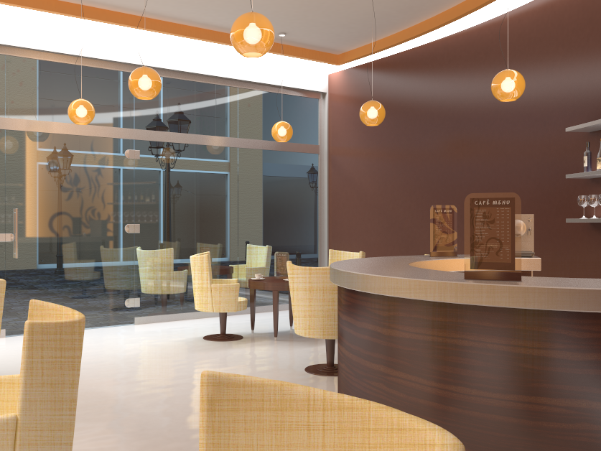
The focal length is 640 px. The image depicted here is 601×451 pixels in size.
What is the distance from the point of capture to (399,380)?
129 inches

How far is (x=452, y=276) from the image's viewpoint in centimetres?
328

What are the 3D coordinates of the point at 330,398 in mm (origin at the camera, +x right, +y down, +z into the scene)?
(67, 388, 1436)

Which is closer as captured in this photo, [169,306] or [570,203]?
[570,203]

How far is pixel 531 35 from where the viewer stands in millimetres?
7071

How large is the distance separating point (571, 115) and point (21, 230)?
633cm

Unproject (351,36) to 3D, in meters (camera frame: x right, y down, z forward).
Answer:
(0.72, -2.66, 9.02)

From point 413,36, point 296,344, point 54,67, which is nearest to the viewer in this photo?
point 296,344

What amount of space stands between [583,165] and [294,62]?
498cm

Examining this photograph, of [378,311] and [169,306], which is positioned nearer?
[378,311]

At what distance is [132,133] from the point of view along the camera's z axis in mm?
8476

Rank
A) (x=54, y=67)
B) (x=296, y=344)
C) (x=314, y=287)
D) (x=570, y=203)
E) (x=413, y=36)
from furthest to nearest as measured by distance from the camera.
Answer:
(x=413, y=36) → (x=54, y=67) → (x=296, y=344) → (x=570, y=203) → (x=314, y=287)

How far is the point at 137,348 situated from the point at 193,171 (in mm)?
3024

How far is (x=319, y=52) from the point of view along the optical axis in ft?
32.0

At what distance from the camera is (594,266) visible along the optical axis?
6.18 m

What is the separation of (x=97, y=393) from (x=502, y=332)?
3449 millimetres

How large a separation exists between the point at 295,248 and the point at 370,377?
669 cm

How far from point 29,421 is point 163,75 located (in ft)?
23.2

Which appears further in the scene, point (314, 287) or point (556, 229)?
point (556, 229)

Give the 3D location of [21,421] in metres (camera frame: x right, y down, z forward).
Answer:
(-1.02, 0.72, 2.29)

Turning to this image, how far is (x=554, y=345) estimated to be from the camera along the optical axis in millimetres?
2791

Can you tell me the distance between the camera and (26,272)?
7.67m

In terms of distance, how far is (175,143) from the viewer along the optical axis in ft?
29.1
